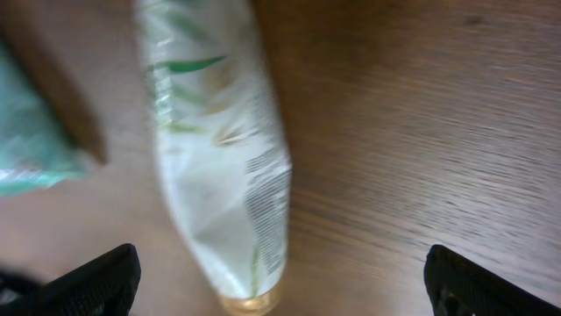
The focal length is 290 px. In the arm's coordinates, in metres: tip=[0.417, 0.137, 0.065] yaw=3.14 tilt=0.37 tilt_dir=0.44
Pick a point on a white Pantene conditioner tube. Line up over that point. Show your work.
White Pantene conditioner tube: at (199, 57)
Where the gripper would land: (322, 154)
Error right in the image ≈ -0.047 m
Error up in the image ≈ 0.053 m
Image right, in the arm's axes = (cos(yaw), sin(yaw)) = (cos(3.14), sin(3.14)) = (-1.000, 0.002)
Image up, in the arm's axes = (-sin(yaw), cos(yaw)) = (-0.002, -1.000)
Move = error right · image right + error up · image up = -0.047 · (-1.000, 0.002) + 0.053 · (-0.002, -1.000) = (0.047, -0.053) m
Target = tip + move = (0.417, 0.137) + (0.047, -0.053) = (0.464, 0.084) m
Distance to move = √(0.047² + (-0.053)²) = 0.071 m
Already lined up (within 0.02 m)? 0.071 ≥ 0.02, so no
